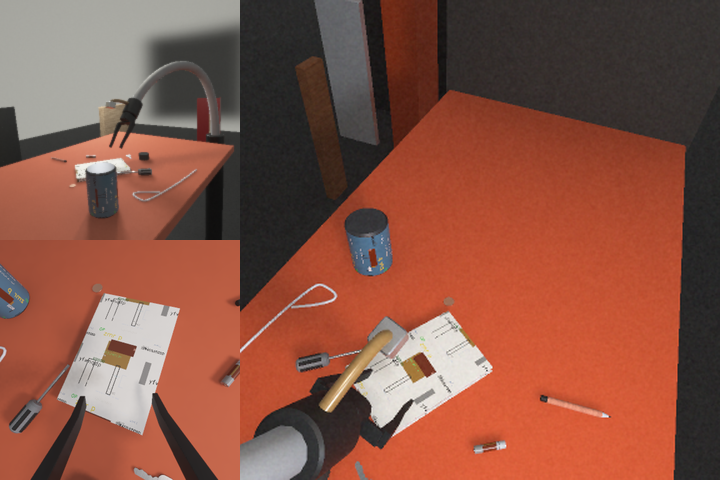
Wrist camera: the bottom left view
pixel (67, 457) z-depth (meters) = 0.10
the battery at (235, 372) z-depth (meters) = 0.19
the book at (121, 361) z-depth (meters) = 0.22
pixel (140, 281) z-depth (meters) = 0.27
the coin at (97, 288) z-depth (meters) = 0.28
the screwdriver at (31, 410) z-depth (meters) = 0.21
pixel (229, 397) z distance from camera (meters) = 0.20
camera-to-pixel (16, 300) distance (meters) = 0.27
